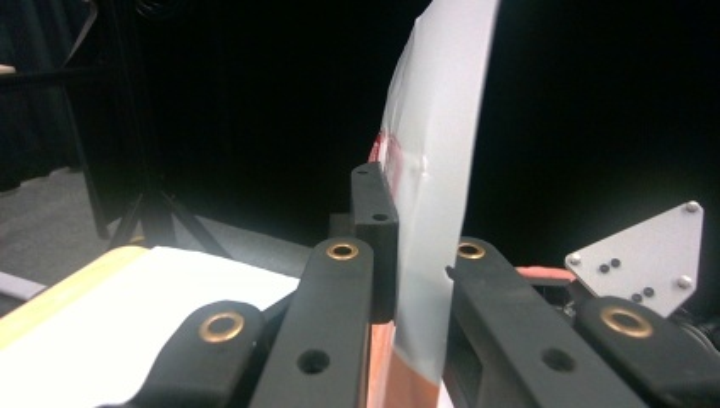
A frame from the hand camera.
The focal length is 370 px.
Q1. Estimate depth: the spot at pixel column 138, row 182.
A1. I'd say 52 inches.

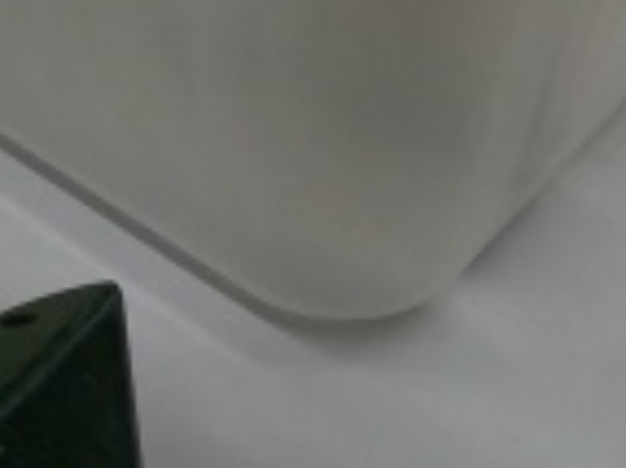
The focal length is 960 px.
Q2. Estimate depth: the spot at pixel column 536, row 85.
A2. I'd say 5 inches.

